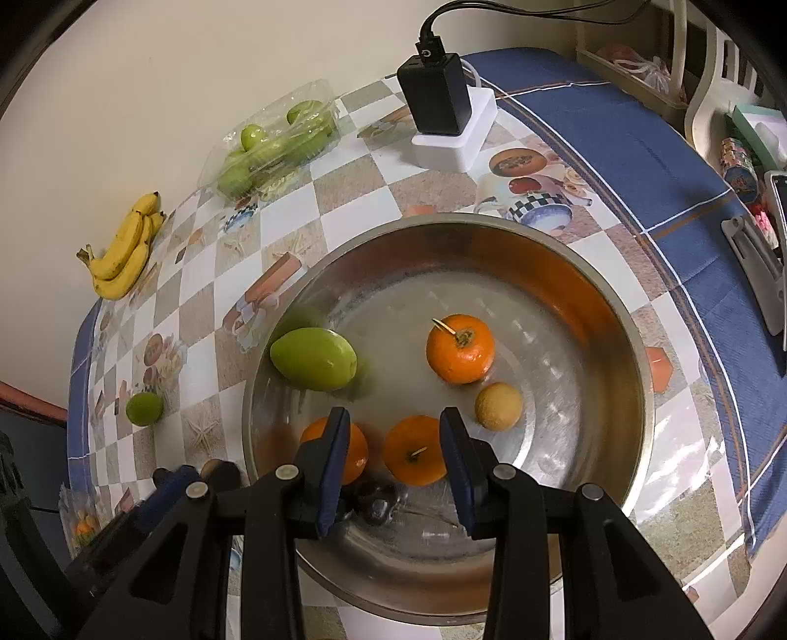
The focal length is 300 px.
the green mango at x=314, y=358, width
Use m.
0.038 meters
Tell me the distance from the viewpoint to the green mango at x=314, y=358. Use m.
0.168 meters
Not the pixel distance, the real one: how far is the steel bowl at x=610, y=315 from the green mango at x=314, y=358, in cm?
16.5 centimeters
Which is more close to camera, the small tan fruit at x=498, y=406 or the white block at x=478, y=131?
The small tan fruit
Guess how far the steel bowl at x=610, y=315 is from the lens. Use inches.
5.0 inches
